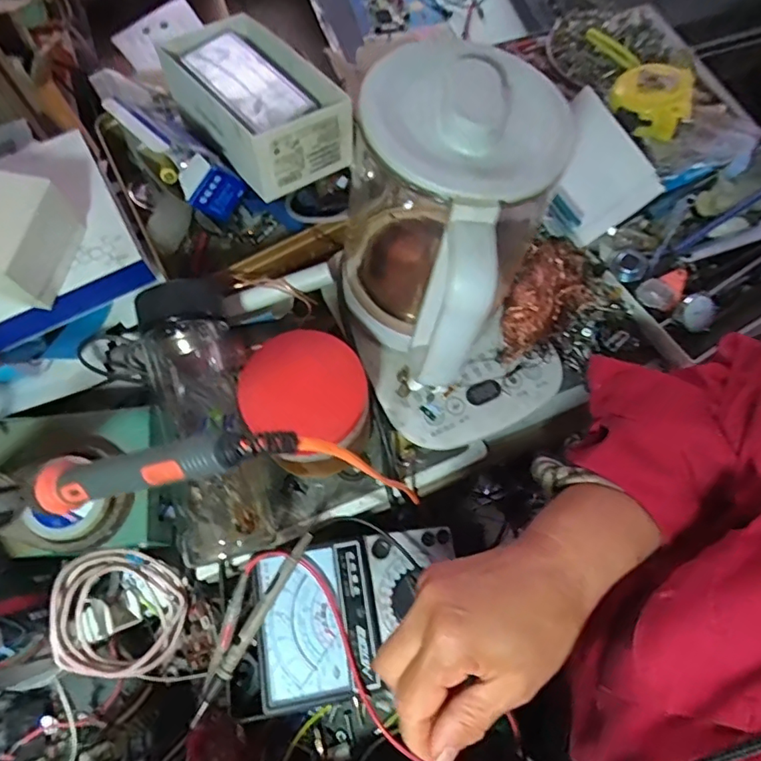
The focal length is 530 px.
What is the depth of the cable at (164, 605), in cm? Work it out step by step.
Opposite edges: (48, 615), (187, 615)
Real span ≈ 10.2 cm
Span in pixels = 187 − 48 = 139 px
Distance from the camera = focal length × real span / span in pixels = 530 × 10.2 / 139 = 38.9 cm
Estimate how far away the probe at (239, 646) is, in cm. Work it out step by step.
Opposite edges: (308, 532), (193, 729)
Real span ≈ 16.7 cm
Span in pixels = √((308 − 193)² + (729 − 532)²) = 228 px
Distance from the camera = focal length × real span / span in pixels = 530 × 16.7 / 228 = 38.8 cm
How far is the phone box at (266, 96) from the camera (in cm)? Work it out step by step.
Opposite edges: (197, 29), (327, 175)
Real span ≈ 18.0 cm
Span in pixels = √((327 − 197)² + (175 − 29)²) = 195 px
Distance from the camera = focal length × real span / span in pixels = 530 × 18.0 / 195 = 48.9 cm
